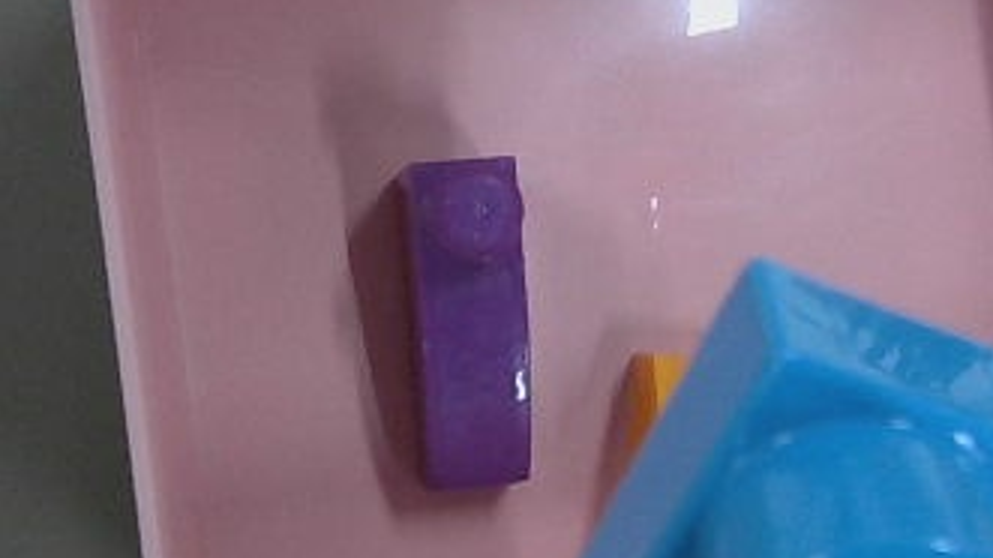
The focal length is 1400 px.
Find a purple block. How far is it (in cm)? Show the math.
Position in the image: (463, 205)
Edges: (458, 160), (484, 485)
Span in the image = sqrt((484 - 458)^2 + (485 - 160)^2) = 326 px
Physical span: about 9.4 cm
Distance from the camera = focal length * physical span / span in the image = 1400 * 9.4 / 326 = 40.4 cm
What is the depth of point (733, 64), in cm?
44.4
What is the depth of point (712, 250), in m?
0.440
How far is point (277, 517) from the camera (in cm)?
41.1
